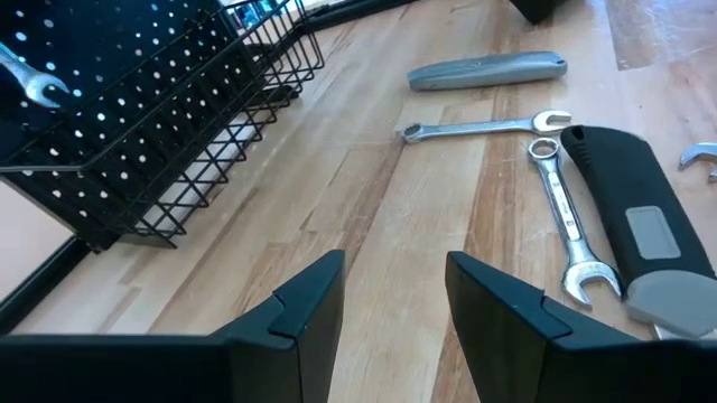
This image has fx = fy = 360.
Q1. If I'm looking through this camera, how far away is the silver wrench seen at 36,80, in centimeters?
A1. Its depth is about 29.6 cm.

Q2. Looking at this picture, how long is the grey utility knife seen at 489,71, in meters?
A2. Maybe 0.140 m.

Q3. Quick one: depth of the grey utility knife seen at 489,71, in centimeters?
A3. Looks like 31.8 cm.

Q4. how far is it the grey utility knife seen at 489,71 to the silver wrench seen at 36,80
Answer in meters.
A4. About 0.381 m apart.

